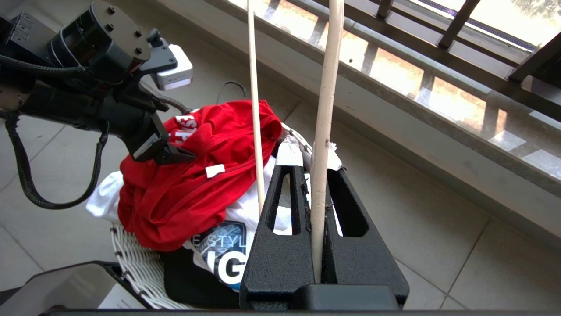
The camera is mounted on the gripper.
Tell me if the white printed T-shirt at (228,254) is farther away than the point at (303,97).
No
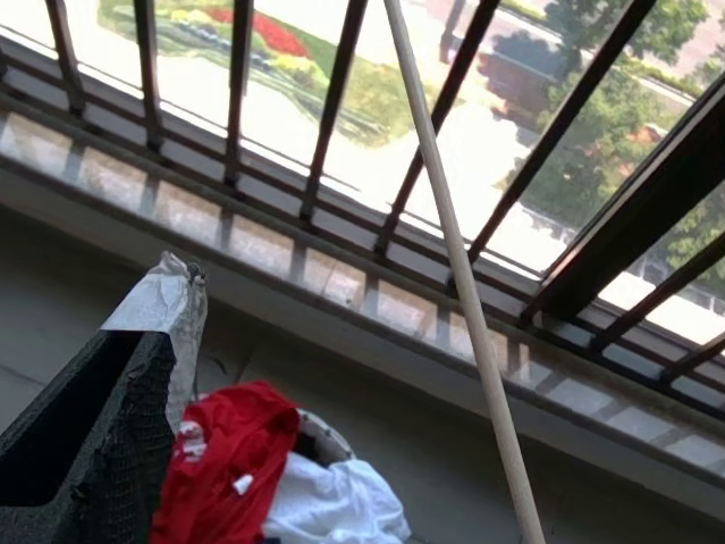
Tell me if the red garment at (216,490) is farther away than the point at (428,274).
No
